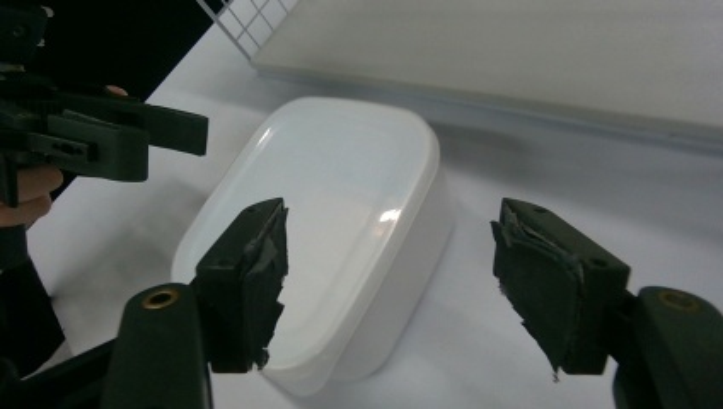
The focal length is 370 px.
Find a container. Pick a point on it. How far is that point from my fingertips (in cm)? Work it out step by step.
Where the fingertips would meet: at (390, 225), depth ≈ 11.2 cm
Container: at (340, 155), depth ≈ 17.2 cm
Forward = object depth - fingertip depth = 17.2 - 11.2 = 6.0 cm
Right of the fingertips ≈ -1.8 cm
Down from the fingertips ≈ -2.9 cm
Straight-line distance = sqrt(forward^2 + right^2 + down^2) = sqrt(6.0^2 + (-1.8)^2 + (-2.9)^2) = 6.9 cm
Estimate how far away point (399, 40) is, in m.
0.276
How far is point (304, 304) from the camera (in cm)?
14.2
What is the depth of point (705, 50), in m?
0.172
